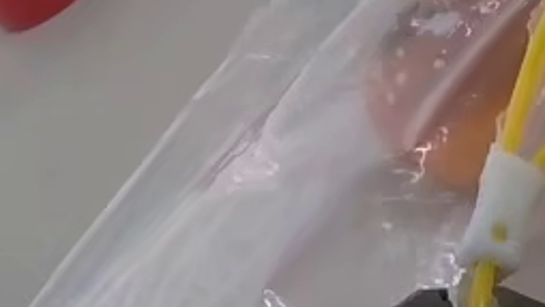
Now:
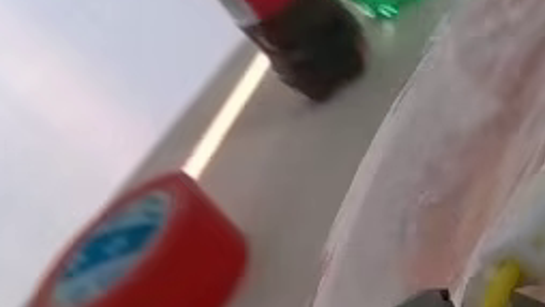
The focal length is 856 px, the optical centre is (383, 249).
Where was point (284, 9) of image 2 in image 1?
out of view
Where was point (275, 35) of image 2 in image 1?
out of view
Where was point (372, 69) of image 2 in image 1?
out of view
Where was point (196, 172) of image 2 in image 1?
out of view
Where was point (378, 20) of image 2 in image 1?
out of view
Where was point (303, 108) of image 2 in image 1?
out of view
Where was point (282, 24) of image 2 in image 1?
out of view
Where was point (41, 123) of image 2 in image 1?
out of view
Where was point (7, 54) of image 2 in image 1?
out of view
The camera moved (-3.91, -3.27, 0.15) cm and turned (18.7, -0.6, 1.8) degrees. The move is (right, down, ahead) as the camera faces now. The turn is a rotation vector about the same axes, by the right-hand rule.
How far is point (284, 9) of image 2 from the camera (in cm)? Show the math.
In image 1: out of view, so can't triangulate
Estimated depth ~ 49.4 cm
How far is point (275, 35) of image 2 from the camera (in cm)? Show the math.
In image 1: out of view, so can't triangulate
Estimated depth ~ 50.2 cm
